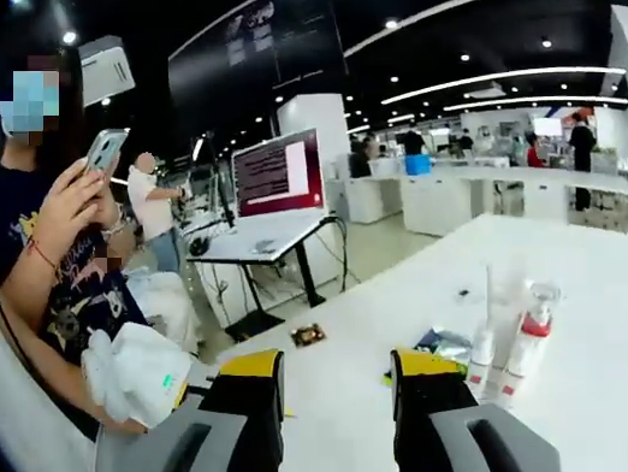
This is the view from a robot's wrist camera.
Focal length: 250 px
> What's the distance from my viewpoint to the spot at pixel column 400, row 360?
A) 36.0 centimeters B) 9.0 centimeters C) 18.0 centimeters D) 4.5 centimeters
B)
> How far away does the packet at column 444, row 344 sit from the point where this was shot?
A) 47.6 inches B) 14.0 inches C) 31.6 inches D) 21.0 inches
B)
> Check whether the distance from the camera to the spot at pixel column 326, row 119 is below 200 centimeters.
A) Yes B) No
B)
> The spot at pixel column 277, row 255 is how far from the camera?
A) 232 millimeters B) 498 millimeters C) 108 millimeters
B)
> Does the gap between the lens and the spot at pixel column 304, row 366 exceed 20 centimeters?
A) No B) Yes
B)
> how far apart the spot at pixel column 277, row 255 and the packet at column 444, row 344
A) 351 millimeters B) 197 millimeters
A)
